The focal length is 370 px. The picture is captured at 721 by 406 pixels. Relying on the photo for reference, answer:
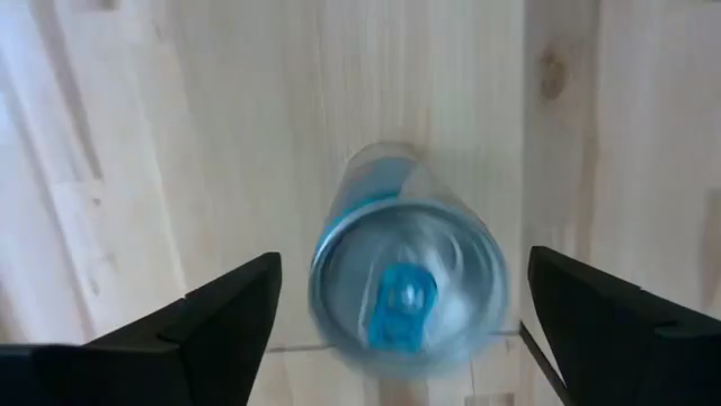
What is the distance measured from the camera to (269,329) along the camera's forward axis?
0.095 meters

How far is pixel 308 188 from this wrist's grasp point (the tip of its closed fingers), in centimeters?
13.0

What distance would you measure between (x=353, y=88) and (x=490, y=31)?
8.3 centimetres

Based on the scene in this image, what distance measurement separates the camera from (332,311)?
101 mm

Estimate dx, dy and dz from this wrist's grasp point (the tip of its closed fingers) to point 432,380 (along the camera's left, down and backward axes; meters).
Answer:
(-0.050, 0.133, -0.207)

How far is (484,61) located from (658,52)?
138 millimetres

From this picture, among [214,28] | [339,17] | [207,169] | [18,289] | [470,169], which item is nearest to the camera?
[339,17]

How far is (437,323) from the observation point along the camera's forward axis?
0.329ft

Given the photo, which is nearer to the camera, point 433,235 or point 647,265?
point 433,235

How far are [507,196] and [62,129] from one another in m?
0.315

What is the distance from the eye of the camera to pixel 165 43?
24.7 cm

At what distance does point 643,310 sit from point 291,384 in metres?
0.309

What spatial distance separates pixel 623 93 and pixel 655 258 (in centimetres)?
13.3

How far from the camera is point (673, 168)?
0.264 metres

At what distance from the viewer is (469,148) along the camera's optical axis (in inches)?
8.61

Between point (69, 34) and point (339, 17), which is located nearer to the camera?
point (339, 17)

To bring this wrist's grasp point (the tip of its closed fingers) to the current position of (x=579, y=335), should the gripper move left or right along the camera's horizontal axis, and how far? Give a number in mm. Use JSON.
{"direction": "right", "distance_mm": 39}

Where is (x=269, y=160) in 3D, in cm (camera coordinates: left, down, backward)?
(5.7, -2.8, -22.3)

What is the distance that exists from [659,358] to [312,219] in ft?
0.626

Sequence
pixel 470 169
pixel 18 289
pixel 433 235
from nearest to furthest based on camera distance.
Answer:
pixel 433 235 → pixel 470 169 → pixel 18 289

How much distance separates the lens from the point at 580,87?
0.251m

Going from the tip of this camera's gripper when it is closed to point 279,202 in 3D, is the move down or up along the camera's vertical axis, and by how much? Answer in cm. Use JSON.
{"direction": "up", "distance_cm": 2.1}

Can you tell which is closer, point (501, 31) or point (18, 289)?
point (501, 31)

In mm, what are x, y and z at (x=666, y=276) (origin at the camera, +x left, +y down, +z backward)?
(-242, 56, -287)

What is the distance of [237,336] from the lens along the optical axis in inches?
3.05

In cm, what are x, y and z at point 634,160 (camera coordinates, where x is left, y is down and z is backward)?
(-19.9, -3.3, -26.3)

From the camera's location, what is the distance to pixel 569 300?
8.5 cm
